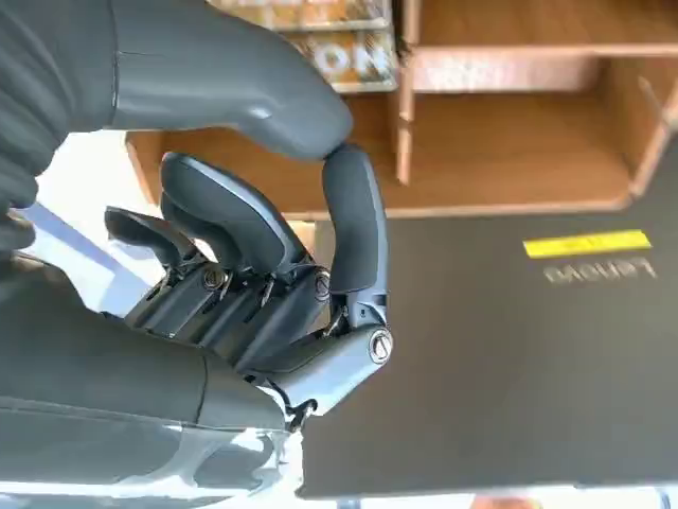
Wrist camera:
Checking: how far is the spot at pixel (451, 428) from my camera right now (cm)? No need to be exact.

Looks like 23 cm.

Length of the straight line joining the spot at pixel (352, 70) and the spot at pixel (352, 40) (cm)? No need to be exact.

Straight line: 1 cm.

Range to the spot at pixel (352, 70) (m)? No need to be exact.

I'd say 0.14 m.

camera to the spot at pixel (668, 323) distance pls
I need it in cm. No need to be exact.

Estimated at 25 cm.

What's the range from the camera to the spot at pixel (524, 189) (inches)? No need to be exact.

Close to 7 in.

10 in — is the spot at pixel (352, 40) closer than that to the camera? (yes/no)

Yes.

